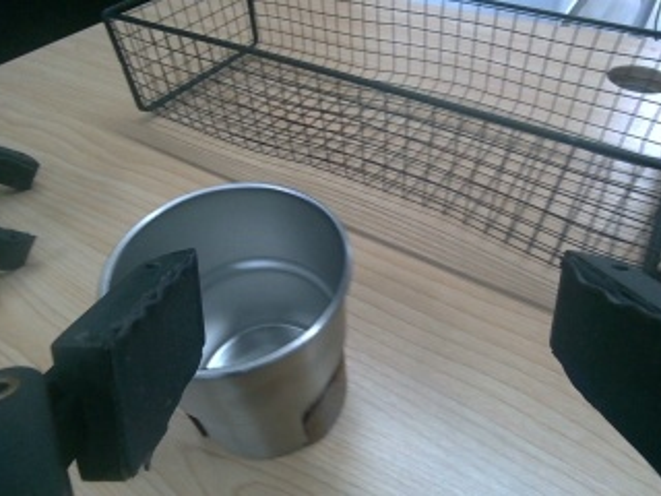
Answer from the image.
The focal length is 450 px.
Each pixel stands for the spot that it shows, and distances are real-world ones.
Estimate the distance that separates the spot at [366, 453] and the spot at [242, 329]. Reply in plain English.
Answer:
Straight-line distance, the spot at [366, 453] to the spot at [242, 329]: 3.2 inches.
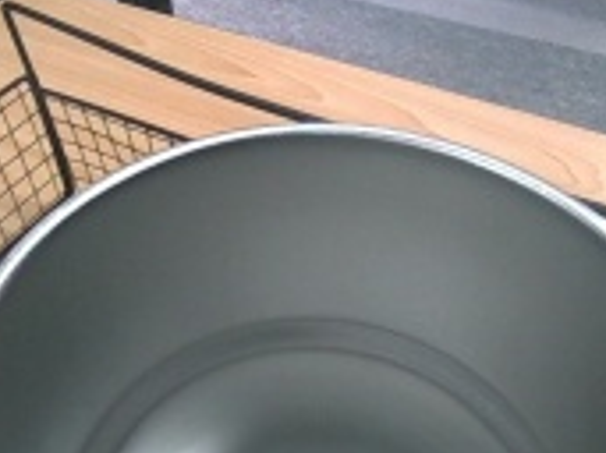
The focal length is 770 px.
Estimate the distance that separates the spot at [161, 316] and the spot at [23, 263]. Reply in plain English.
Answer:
Straight-line distance, the spot at [161, 316] to the spot at [23, 263]: 0.9 inches.
